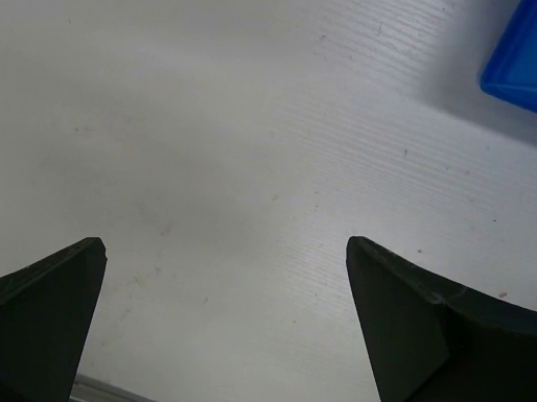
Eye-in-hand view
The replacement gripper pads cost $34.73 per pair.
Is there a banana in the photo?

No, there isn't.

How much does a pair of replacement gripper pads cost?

$34.73

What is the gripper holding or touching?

The gripper isn't holding anything.

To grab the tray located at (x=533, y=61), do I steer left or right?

right

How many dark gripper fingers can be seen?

Two

